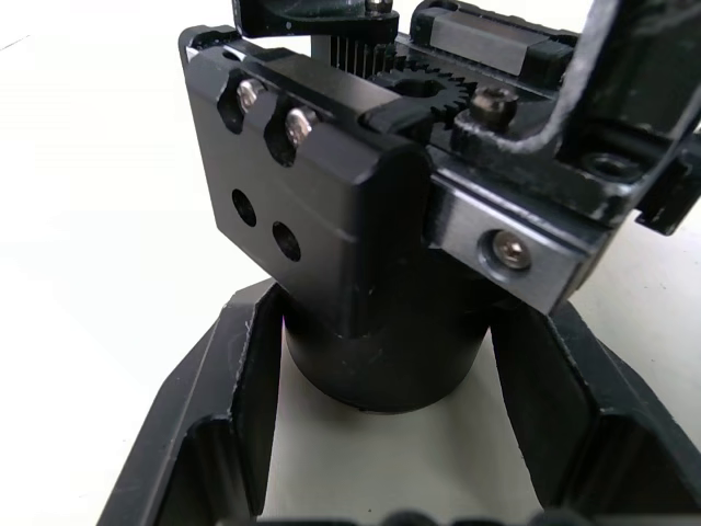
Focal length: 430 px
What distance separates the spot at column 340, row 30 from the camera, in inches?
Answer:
About 3in from the camera.
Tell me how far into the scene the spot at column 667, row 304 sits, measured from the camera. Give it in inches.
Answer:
Estimated at 5in.
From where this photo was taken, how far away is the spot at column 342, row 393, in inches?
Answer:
3in or so.
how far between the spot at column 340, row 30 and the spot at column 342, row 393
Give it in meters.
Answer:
Roughly 0.07m.
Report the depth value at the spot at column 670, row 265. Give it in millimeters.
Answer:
Somewhere near 129mm.
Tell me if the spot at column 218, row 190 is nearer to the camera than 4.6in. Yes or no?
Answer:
Yes.
